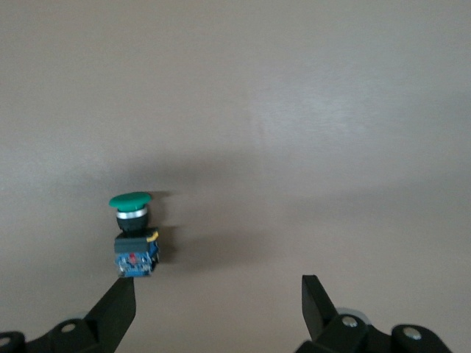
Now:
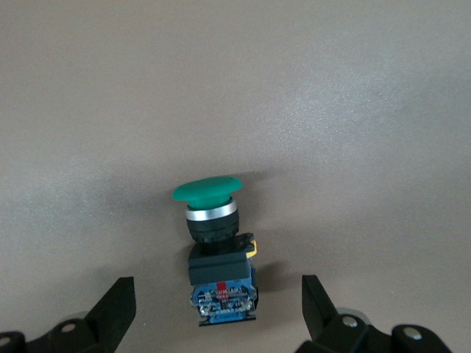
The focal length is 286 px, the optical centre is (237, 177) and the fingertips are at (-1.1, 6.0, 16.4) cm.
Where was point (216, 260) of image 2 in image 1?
[130, 241]
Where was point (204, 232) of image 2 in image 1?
[124, 224]
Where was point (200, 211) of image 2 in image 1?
[124, 213]
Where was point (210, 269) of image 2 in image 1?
[126, 246]
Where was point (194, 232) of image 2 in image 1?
[120, 224]
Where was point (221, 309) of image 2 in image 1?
[131, 269]
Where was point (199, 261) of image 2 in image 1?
[120, 240]
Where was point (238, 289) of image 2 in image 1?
[141, 258]
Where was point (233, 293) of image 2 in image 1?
[138, 260]
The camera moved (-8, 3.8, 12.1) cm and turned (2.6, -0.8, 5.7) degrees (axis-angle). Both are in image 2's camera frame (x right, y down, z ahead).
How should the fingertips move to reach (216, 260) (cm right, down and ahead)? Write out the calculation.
Match in image 1: (130, 241)
Lens distortion: small
Corrected for the turn = (130, 241) rotated by (-2.6, 0.8, -5.7) degrees = (141, 265)
Disparity in x = 141 - 216 = -75 px
Pixels from centre = 141 - 237 = -96 px
Depth = (focal length · move right - pixels from centre · move ahead) / disparity = (286 · (-8) - (-96) · 12.1) / (-75) = (-2288 - (-1161.6)) / (-75) = -1126.4 / (-75) = 15.0 cm
Right of the camera = (x - centre x) · depth / focal length = (216 - 237) · 15.0 / 286 = -1.1 cm
Down from the camera = (y - centre y) · depth / focal length = (260 - 177) · 15.0 / 286 = 4.4 cm
From the fingertips = (right, down, depth) - fingertips = (-1.1, 4.4, 15.0) - (-1.1, 6.0, 16.4) = (0.0, -1.6, -1.4) cm
Between the fingers? maybe
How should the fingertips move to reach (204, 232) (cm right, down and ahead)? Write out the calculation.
Match in image 1: (124, 224)
Lens distortion: small
Corrected for the turn = (124, 224) rotated by (-2.6, 0.8, -5.7) degrees = (133, 248)
Disparity in x = 133 - 204 = -71 px
Pixels from centre = 133 - 237 = -104 px
Depth = (focal length · move right - pixels from centre · move ahead) / disparity = (286 · (-8) - (-104) · 12.1) / (-71) = (-2288 - (-1258.4)) / (-71) = -1029.6 / (-71) = 14.5 cm
Right of the camera = (x - centre x) · depth / focal length = (204 - 237) · 14.5 / 286 = -1.7 cm
Down from the camera = (y - centre y) · depth / focal length = (232 - 177) · 14.5 / 286 = 2.8 cm
From the fingertips = (right, down, depth) - fingertips = (-1.7, 2.8, 14.5) - (-1.1, 6.0, 16.4) = (-0.6, -3.2, -1.9) cm
Between the fingers? no
